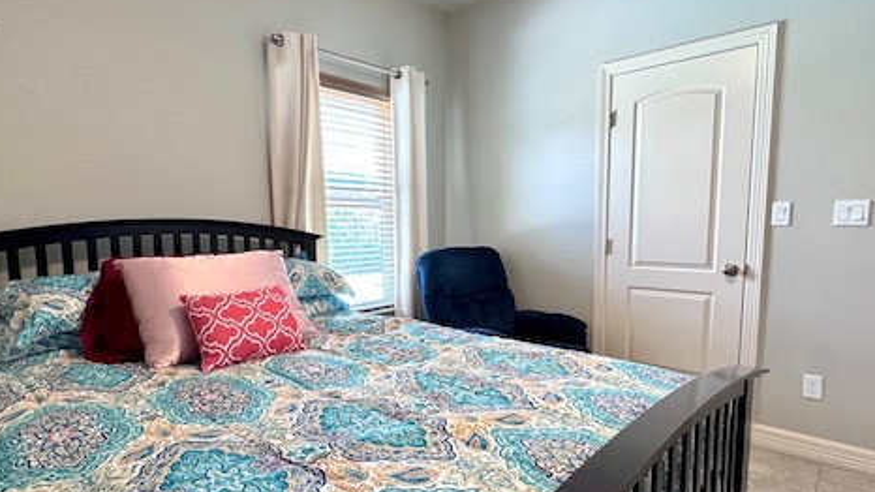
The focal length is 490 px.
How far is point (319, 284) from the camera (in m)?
2.350
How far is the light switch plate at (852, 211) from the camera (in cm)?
220.5
